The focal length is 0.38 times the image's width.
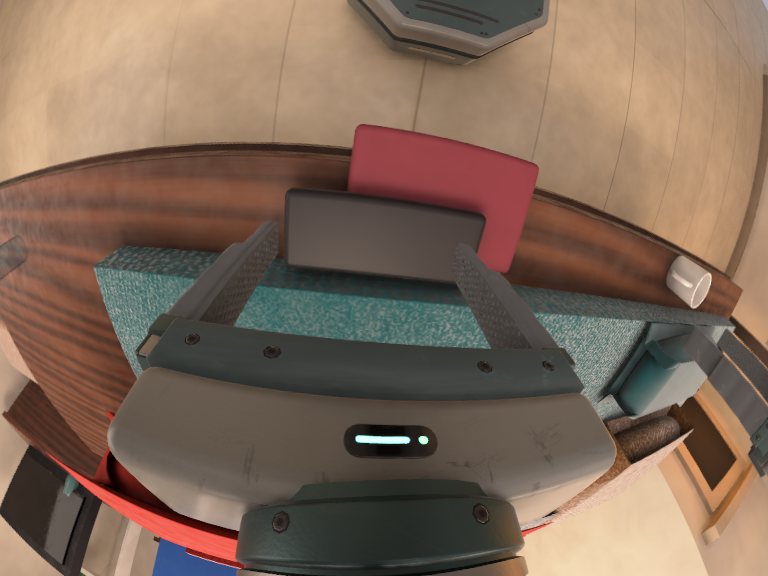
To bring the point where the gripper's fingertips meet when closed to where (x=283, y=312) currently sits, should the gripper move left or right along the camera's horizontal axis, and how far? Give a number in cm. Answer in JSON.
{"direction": "left", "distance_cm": 10.2}

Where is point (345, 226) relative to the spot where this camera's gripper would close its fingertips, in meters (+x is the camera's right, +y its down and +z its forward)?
(-0.028, -0.034, 0.088)

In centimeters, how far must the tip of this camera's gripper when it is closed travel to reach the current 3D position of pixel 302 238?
12.0

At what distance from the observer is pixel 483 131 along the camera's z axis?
33.16 inches

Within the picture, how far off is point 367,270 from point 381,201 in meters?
0.079

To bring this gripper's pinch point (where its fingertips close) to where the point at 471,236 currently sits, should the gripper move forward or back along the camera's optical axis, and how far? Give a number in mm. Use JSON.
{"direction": "forward", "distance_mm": 102}

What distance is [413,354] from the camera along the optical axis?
3.09 inches

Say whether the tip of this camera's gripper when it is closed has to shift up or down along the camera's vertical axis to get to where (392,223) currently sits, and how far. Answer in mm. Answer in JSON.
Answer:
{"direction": "up", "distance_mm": 37}

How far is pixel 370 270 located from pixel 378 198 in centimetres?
8.0

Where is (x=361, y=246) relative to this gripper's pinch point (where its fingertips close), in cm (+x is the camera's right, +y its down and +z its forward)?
(-1.2, -1.4, 10.0)

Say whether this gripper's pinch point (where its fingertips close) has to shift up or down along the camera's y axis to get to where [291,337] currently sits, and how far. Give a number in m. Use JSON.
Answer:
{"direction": "down", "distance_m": 0.043}

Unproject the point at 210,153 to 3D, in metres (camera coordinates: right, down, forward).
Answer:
(-0.231, -0.179, 0.311)

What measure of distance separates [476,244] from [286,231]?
208 mm

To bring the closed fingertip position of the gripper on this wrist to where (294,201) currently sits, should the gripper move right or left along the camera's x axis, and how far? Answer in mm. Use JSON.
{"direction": "left", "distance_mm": 79}

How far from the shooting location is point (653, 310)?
16.80 inches

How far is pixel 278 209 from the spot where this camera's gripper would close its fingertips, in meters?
0.182

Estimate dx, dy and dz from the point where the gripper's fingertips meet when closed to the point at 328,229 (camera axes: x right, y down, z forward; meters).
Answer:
(-0.046, -0.031, 0.088)

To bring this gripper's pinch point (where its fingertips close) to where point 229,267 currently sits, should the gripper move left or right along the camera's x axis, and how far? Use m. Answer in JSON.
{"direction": "left", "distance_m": 0.062}

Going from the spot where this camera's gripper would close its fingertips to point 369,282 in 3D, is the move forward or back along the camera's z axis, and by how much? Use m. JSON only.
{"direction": "forward", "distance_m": 0.133}

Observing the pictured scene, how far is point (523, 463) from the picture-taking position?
0.049 m
